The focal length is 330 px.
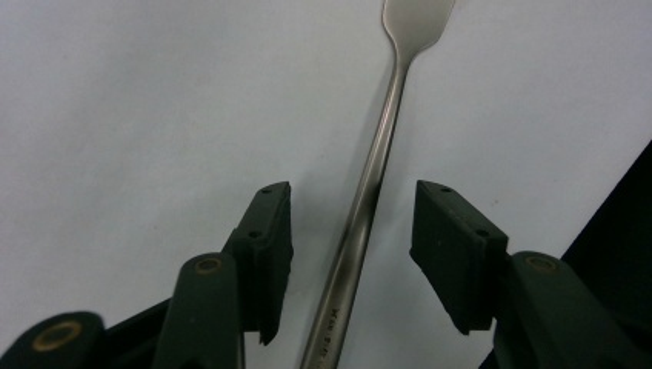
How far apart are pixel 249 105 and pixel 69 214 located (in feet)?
0.24

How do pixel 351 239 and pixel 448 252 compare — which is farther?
pixel 351 239

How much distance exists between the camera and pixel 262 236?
72mm

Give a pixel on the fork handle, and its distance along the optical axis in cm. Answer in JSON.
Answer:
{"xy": [368, 202], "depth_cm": 11.7}

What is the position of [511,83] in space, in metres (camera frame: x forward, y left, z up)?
(0.122, -0.068, 0.037)

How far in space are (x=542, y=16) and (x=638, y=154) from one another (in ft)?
0.21

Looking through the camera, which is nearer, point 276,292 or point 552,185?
point 276,292

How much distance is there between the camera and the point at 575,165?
0.12 m

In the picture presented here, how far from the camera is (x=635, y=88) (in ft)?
0.41

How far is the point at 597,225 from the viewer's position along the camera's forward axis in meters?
0.13

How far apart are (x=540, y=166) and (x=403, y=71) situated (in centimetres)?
6.3

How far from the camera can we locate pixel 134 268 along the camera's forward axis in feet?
0.38

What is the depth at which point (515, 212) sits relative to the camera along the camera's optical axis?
12.5 cm

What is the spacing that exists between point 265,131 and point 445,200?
0.211 feet

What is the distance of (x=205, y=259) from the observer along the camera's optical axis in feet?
0.22

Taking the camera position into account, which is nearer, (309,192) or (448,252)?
(448,252)

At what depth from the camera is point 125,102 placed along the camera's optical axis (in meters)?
0.11

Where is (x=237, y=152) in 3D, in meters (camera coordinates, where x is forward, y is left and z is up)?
(0.116, 0.031, 0.011)
